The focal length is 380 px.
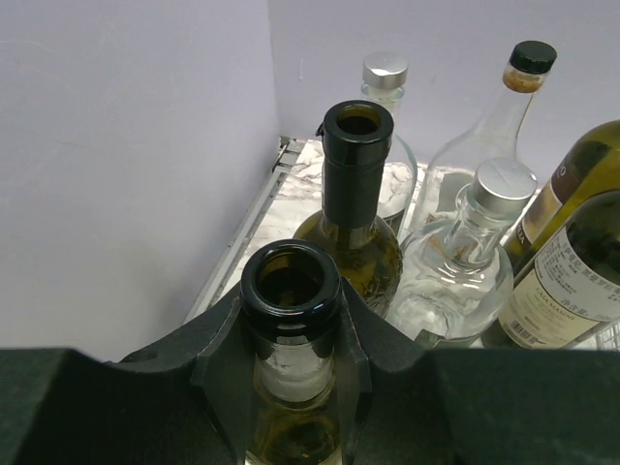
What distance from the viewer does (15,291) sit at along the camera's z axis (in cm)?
22.7

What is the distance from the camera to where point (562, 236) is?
270mm

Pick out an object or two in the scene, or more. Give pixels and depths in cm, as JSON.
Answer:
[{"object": "upright olive-green bottle", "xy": [291, 286], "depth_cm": 12.7}]

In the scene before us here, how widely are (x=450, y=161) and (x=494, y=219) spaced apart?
136mm

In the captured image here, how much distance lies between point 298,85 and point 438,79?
0.619 feet

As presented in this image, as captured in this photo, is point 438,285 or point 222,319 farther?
point 438,285

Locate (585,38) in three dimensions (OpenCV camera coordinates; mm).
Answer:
(277, -202, 382)

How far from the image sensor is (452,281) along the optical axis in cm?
27.7

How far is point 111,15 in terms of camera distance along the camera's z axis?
0.244 meters

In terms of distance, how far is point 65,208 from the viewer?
24.6cm

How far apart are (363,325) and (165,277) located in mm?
332

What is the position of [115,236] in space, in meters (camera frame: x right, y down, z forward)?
(-0.157, 0.000, 0.300)

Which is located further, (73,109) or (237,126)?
(237,126)

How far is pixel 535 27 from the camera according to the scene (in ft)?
1.277

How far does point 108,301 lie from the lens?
310 mm

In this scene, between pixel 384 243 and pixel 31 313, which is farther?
pixel 31 313

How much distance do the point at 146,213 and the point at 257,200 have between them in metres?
0.230

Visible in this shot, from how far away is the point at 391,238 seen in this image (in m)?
0.230
